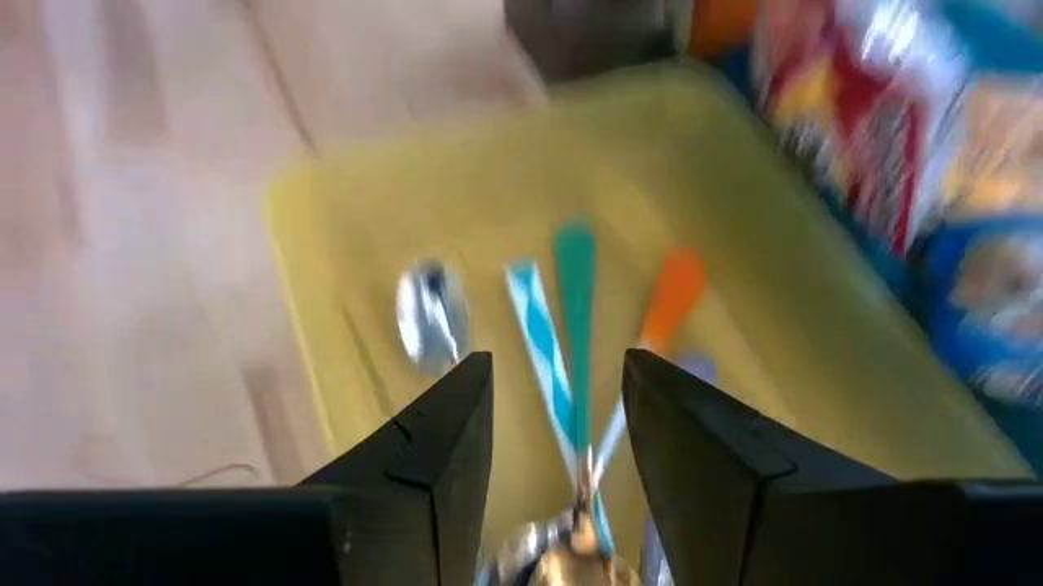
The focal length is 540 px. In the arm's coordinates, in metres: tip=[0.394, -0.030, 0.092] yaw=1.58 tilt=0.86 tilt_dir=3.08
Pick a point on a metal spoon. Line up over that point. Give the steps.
Metal spoon: pixel (427, 313)
Where the gripper would land: (524, 476)
Gap right in the image ≈ -0.040 m
Gap up in the image ≈ 0.061 m
Image right, in the arm's axes = (cos(yaw), sin(yaw)) = (cos(1.58), sin(1.58)) = (-0.009, 1.000)
Image up, in the arm's axes = (-sin(yaw), cos(yaw)) = (-1.000, -0.009)
Move = gap right * image right + gap up * image up = -0.040 * (-0.009, 1.000) + 0.061 * (-1.000, -0.009) = (-0.061, -0.041) m
Target = tip + move = (0.394, -0.030) + (-0.061, -0.041) = (0.333, -0.071) m
Distance to move = sqrt((-0.061)^2 + (-0.041)^2) = 0.073 m
Already lined up (within 0.02 m)? 0.073 >= 0.02, so no
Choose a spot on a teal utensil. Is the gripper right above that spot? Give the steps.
Teal utensil: pixel (574, 285)
Where the gripper would land: (524, 476)
Gap right in the image ≈ 0.024 m
Gap up in the image ≈ 0.085 m
Image right, in the arm's axes = (cos(yaw), sin(yaw)) = (cos(1.58), sin(1.58)) = (-0.009, 1.000)
Image up, in the arm's axes = (-sin(yaw), cos(yaw)) = (-1.000, -0.009)
Move = gap right * image right + gap up * image up = 0.024 * (-0.009, 1.000) + 0.085 * (-1.000, -0.009) = (-0.085, 0.023) m
Target = tip + move = (0.394, -0.030) + (-0.085, 0.023) = (0.309, -0.007) m
Distance to move = sqrt((-0.085)^2 + 0.023^2) = 0.088 m
Lined up (within 0.02 m)? 0.088 >= 0.02, so no
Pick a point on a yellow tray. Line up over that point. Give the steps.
Yellow tray: pixel (341, 212)
Where the gripper would land: (524, 476)
Gap right in the image ≈ -0.074 m
Gap up in the image ≈ 0.093 m
Image right, in the arm's axes = (cos(yaw), sin(yaw)) = (cos(1.58), sin(1.58)) = (-0.009, 1.000)
Image up, in the arm's axes = (-sin(yaw), cos(yaw)) = (-1.000, -0.009)
Move = gap right * image right + gap up * image up = -0.074 * (-0.009, 1.000) + 0.093 * (-1.000, -0.009) = (-0.092, -0.075) m
Target = tip + move = (0.394, -0.030) + (-0.092, -0.075) = (0.302, -0.105) m
Distance to move = sqrt((-0.092)^2 + (-0.075)^2) = 0.119 m
Already lined up (within 0.02 m)? 0.119 >= 0.02, so no
